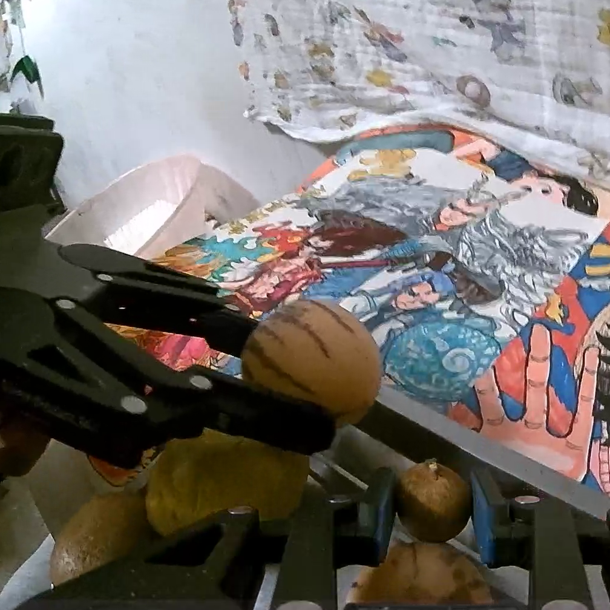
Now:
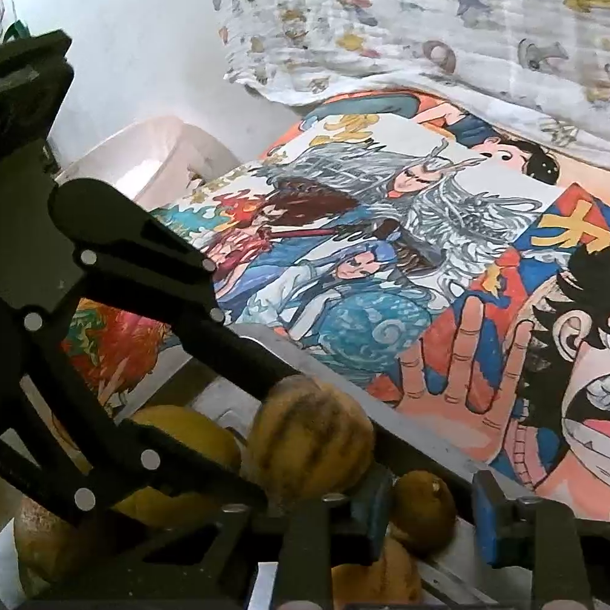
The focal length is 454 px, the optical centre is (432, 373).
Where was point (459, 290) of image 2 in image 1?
[523, 319]
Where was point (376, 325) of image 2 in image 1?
[445, 354]
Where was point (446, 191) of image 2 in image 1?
[493, 224]
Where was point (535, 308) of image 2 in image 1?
[599, 334]
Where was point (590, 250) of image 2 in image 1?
out of view
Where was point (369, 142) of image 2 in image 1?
[409, 176]
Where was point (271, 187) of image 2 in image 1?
[314, 219]
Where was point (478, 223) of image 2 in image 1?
[530, 254]
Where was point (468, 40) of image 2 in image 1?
[501, 75]
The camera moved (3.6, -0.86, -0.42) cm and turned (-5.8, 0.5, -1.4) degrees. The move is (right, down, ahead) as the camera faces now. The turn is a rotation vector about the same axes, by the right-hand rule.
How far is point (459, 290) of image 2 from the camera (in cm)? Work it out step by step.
Same point in image 1: (523, 319)
Lens distortion: small
With the camera's turn undone = (523, 319) rotated by (5.8, -0.5, 1.4) degrees = (522, 274)
Shift in x = 522 - 459 = 63 px
Pixels from centre = 522 - 432 = 90 px
Depth = (focal length * move right - pixels from centre * move ahead) / shift = (454 * 3.6 - 90 * (-0.42)) / 63 = (1634.4 - (-37.8)) / 63 = 1672.2 / 63 = 26.5 cm
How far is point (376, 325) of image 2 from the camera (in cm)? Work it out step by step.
Same point in image 1: (445, 354)
Lens distortion: small
With the camera's turn undone = (445, 354) rotated by (5.8, -0.5, 1.4) degrees = (442, 308)
Shift in x = 442 - 376 = 66 px
Pixels from centre = 442 - 432 = 10 px
Depth = (focal length * move right - pixels from centre * move ahead) / shift = (454 * 3.6 - 10 * (-0.42)) / 66 = (1634.4 - (-4.2)) / 66 = 1638.6 / 66 = 24.8 cm
